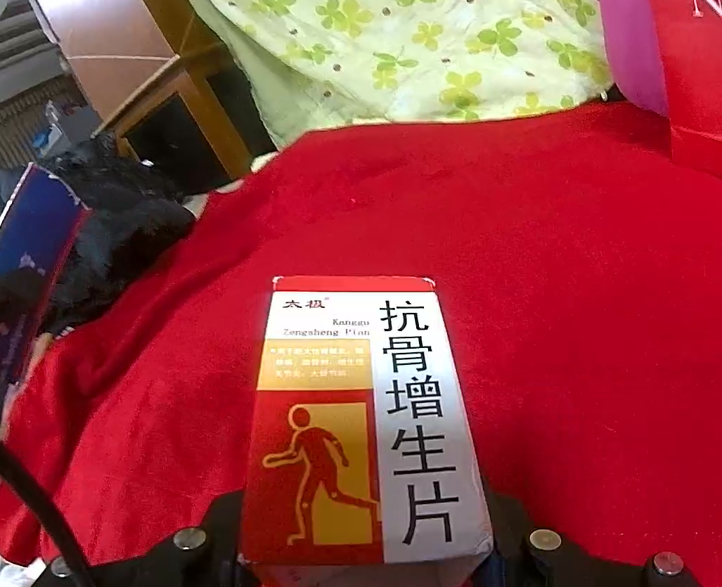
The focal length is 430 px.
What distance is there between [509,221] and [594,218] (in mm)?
87

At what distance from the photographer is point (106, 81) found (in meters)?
1.019

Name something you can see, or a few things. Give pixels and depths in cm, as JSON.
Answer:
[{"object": "blue box", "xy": [23, 261], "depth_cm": 14.8}]

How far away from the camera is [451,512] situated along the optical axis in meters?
0.074

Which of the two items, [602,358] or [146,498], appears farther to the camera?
[146,498]

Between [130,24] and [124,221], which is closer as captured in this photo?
[124,221]

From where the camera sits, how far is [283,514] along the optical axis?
7.5 centimetres

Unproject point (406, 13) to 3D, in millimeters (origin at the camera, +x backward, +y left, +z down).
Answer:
(-876, -107, -675)

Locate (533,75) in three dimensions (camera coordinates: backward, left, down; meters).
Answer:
(-0.769, -0.352, -0.462)

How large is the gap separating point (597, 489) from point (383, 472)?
15.3 centimetres

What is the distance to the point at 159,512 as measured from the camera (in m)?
0.300

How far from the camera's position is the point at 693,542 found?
4.89 inches

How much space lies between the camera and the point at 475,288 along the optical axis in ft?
1.120

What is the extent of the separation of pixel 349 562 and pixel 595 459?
17.0cm

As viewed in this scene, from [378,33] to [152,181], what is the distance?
2.191ft

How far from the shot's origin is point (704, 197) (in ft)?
0.975

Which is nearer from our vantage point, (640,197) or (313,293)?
(313,293)

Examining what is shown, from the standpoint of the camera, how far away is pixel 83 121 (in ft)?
11.670
